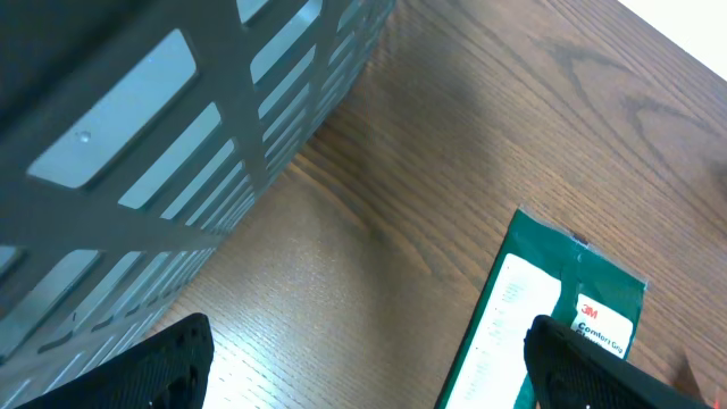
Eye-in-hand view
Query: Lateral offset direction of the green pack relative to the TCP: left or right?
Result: Right.
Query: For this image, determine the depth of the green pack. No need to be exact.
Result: Around 12 inches.
